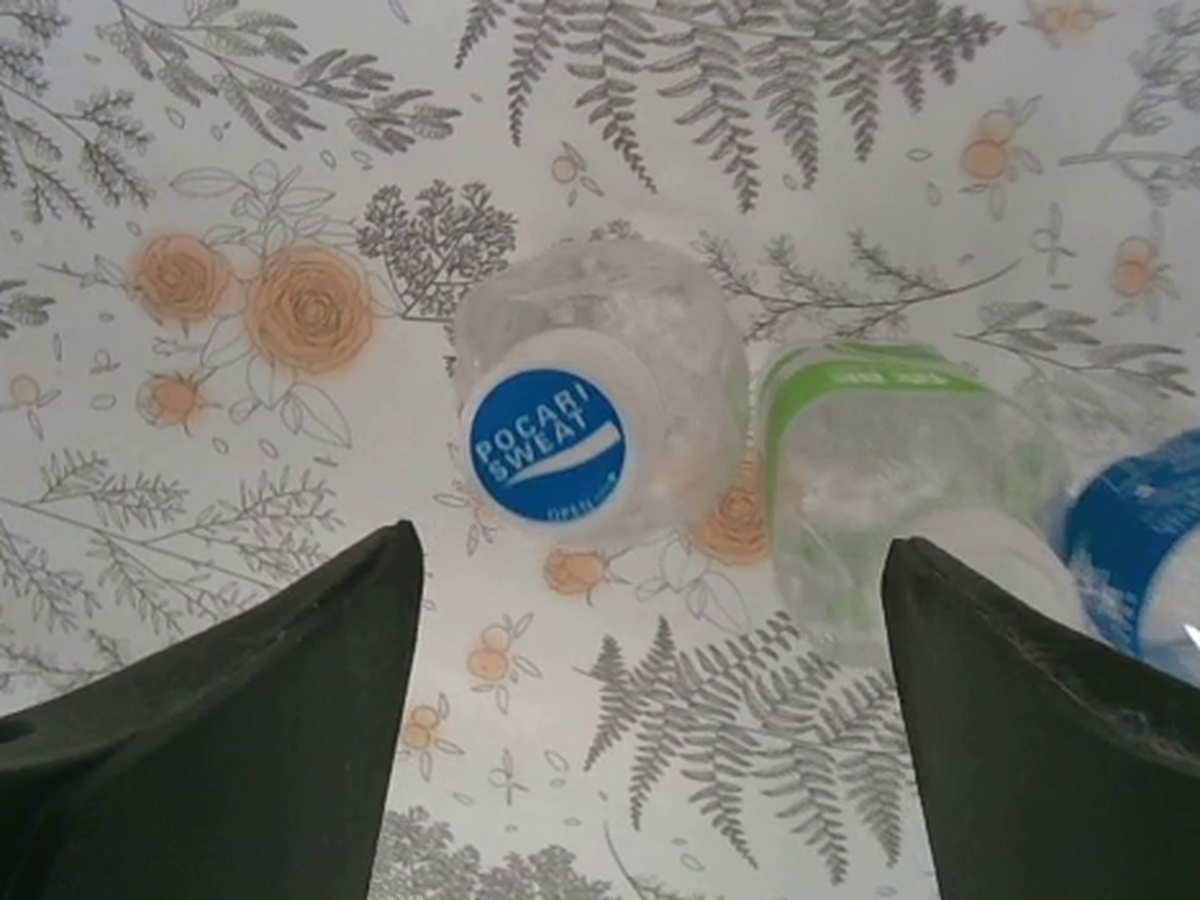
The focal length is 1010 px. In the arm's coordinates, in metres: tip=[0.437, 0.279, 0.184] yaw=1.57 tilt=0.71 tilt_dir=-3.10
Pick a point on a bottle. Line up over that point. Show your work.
Bottle: at (891, 444)
Going straight down, the gripper lands at: (681, 394)
Offset right in the picture ≈ 0.046 m
Offset up in the picture ≈ 0.004 m
Picture right, in the arm's axes = (cos(yaw), sin(yaw)) = (cos(1.57), sin(1.57)) = (0.001, 1.000)
Picture up, in the arm's axes = (-sin(yaw), cos(yaw)) = (-1.000, 0.001)
Move = offset right × picture right + offset up × picture up = 0.046 × (0.001, 1.000) + 0.004 × (-1.000, 0.001) = (-0.004, 0.046) m
New position = tip + move = (0.437, 0.279) + (-0.004, 0.046) = (0.433, 0.325) m
Distance to move = √((-0.004)² + 0.046²) = 0.046 m
Already lined up (within 0.02 m)? 0.046 ≥ 0.02, so no
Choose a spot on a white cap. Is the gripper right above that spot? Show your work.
White cap: at (985, 539)
Going straight down, the gripper lands at: (681, 394)
Offset right in the picture ≈ 0.054 m
Offset up in the picture ≈ -0.003 m
Picture right, in the arm's axes = (cos(yaw), sin(yaw)) = (cos(1.57), sin(1.57)) = (0.001, 1.000)
Picture up, in the arm's axes = (-sin(yaw), cos(yaw)) = (-1.000, 0.001)
Move = offset right × picture right + offset up × picture up = 0.054 × (0.001, 1.000) + (-0.003) × (-1.000, 0.001) = (0.003, 0.054) m
New position = tip + move = (0.437, 0.279) + (0.003, 0.054) = (0.440, 0.333) m
Distance to move = √(0.003² + 0.054²) = 0.054 m
Lined up (within 0.02 m)? 0.054 ≥ 0.02, so no
